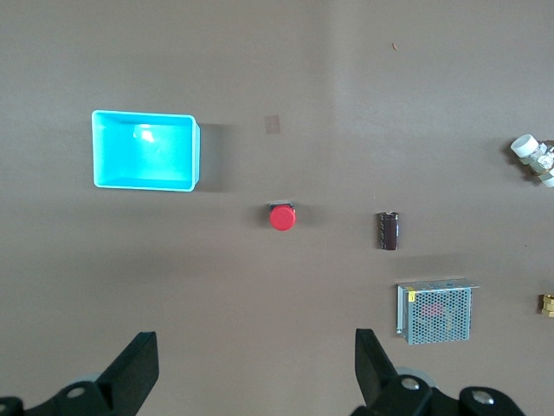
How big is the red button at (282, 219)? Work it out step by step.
Physical size: about 3.9 cm
Edges: (282, 204), (282, 230)
Apparent size = 230 - 204 = 26 px
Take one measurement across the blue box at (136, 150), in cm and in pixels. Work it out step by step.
Physical size: about 14.9 cm
Edges: (93, 148), (199, 153)
Apparent size = sqrt((199 - 93)^2 + (153 - 148)^2) = 106 px
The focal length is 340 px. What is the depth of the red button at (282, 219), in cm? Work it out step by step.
Depth = focal length * physical size / apparent size = 340 * 3.9 / 26 = 51.0 cm
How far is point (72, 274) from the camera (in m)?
0.57
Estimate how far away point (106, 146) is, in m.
0.50
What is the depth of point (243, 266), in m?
0.58
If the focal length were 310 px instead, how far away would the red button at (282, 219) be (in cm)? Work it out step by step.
Depth = focal length * physical size / apparent size = 310 * 3.9 / 26 = 46.5 cm
